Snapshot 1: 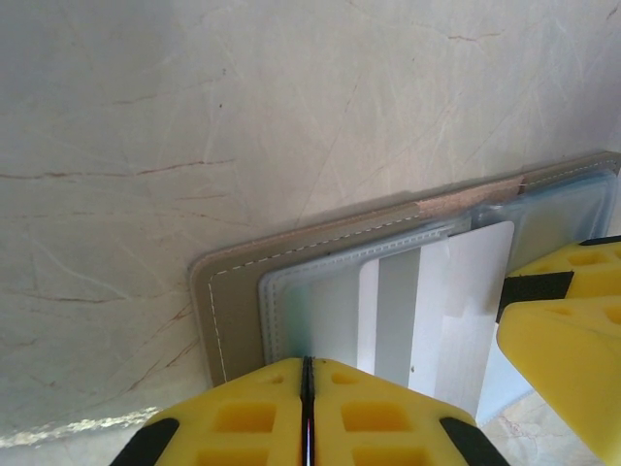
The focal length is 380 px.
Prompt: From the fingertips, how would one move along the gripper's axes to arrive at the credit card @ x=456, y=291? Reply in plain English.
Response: 4.5 centimetres to the right, 0.7 centimetres up and 2.7 centimetres forward to get there.

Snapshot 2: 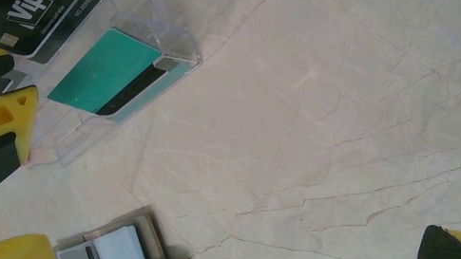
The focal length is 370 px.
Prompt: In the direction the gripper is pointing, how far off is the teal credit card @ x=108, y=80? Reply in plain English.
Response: The teal credit card @ x=108, y=80 is 15.4 centimetres ahead.

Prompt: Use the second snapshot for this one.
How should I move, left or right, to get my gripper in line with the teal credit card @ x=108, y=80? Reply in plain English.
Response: The answer is left.

